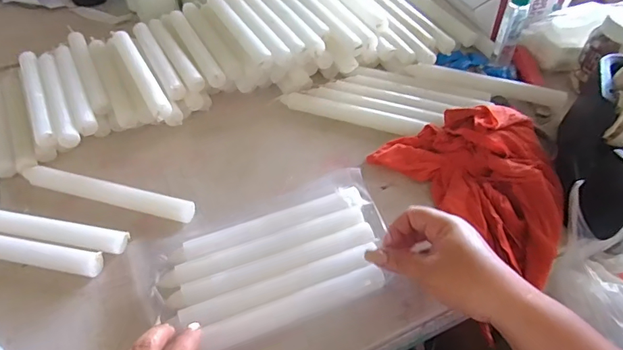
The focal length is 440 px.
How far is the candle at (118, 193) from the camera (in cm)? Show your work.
Endpoints: (21, 172), (194, 213)
Physical span: about 19.1 cm
Span in the image = sqrt((194 - 21)^2 + (213 - 172)^2) = 178 px
Distance = focal length * physical span / span in the image = 440 * 19.1 / 178 = 47.2 cm
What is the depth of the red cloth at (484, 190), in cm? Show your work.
Endpoints: (369, 154), (545, 286)
Physical span: about 22.4 cm
Span in the image = sqrt((545 - 369)^2 + (286 - 154)^2) = 220 px
Distance = focal length * physical span / span in the image = 440 * 22.4 / 220 = 44.8 cm
